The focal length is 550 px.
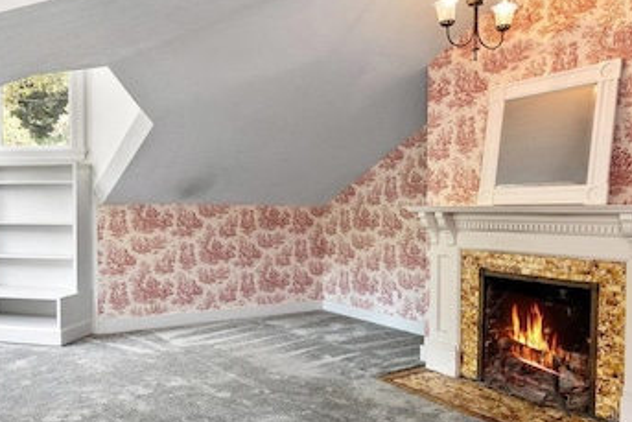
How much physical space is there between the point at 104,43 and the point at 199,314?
3.32 metres

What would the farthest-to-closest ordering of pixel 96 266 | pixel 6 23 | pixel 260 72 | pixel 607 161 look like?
pixel 96 266 > pixel 260 72 > pixel 607 161 > pixel 6 23

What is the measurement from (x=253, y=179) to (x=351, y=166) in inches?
40.5

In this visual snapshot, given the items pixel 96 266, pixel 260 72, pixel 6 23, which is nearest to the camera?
pixel 6 23

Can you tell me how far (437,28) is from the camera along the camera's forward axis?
3.90 metres

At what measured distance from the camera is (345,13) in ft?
11.5

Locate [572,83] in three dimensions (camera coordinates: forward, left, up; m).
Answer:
(3.27, -1.43, 0.71)

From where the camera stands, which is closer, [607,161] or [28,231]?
[607,161]

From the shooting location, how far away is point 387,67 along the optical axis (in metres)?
4.25

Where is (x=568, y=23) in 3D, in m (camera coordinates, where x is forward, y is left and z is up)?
(3.33, -1.43, 1.07)

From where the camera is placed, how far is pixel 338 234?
19.8 feet

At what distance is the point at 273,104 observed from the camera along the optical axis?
426 centimetres

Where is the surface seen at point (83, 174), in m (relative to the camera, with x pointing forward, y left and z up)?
(4.70, 2.06, 0.32)

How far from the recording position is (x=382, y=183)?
5569 mm

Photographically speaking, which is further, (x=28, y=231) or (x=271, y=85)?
(x=28, y=231)

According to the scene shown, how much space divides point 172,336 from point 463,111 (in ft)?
9.93

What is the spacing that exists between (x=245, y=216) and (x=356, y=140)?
1388mm

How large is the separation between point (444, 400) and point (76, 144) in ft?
12.2

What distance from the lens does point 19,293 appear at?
4370mm

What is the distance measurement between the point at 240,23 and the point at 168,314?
2.98 m

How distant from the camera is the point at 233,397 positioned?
3.24m

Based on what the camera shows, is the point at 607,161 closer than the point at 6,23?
No

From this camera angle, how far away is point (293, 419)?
291 cm
